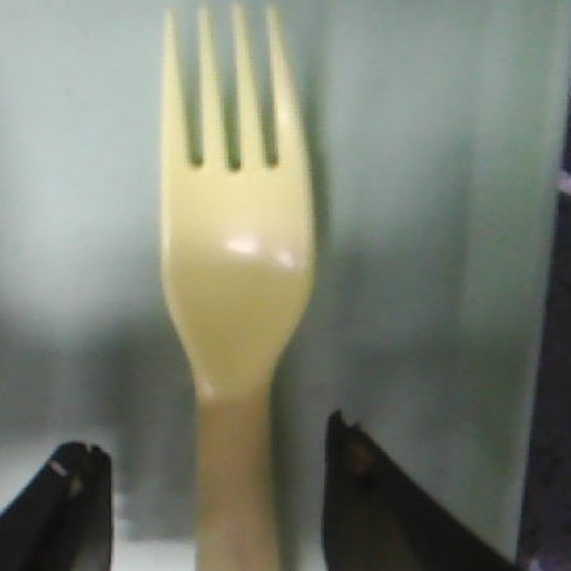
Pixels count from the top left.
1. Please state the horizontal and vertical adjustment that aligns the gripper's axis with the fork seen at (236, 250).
right by 0.003 m / up by 0.033 m
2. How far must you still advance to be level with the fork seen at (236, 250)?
roughly 0.019 m
